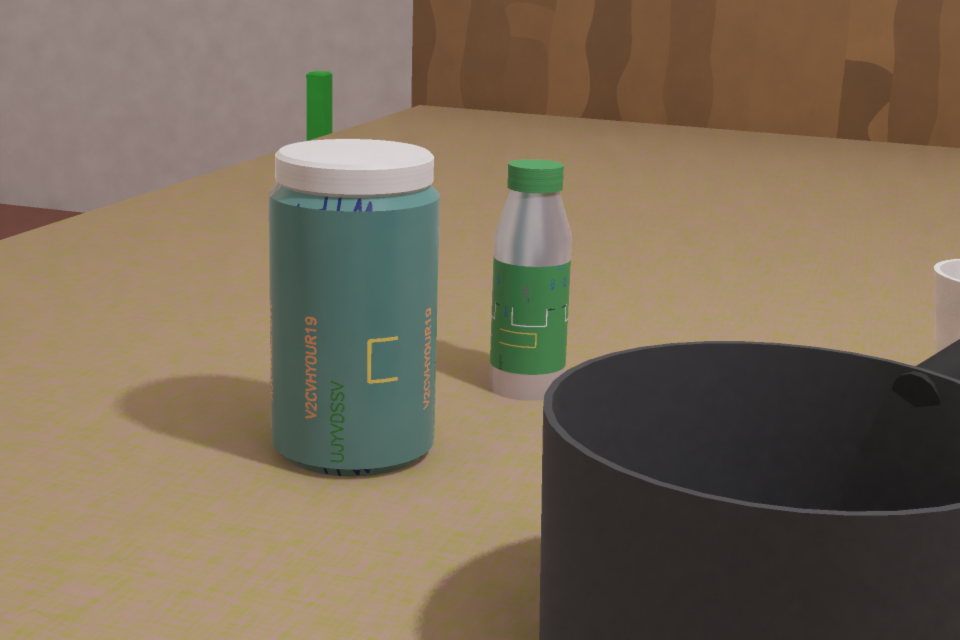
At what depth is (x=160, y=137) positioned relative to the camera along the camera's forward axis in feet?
15.17

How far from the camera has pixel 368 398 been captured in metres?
0.65

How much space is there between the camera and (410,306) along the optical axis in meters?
0.65

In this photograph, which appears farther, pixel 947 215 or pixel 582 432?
pixel 947 215

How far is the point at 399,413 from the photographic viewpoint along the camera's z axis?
26.14 inches

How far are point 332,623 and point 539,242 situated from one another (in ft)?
0.93

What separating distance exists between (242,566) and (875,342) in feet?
1.60

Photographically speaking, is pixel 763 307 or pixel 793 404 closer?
pixel 793 404

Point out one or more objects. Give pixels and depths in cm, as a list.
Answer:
- jar [353, 305]: 64.1 cm

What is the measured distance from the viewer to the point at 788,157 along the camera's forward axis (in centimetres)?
157.7

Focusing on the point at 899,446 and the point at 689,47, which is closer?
the point at 899,446

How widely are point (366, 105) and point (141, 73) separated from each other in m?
0.79

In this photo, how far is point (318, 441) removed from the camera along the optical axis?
66.2 centimetres

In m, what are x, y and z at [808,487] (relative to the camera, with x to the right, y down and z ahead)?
(0.134, 0.068, 0.581)

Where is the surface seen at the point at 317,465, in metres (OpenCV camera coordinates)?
(-0.076, 0.068, 0.665)

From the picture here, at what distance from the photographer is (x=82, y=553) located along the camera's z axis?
58.4cm

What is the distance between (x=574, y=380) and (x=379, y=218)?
145 millimetres

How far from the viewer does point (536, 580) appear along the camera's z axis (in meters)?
0.57
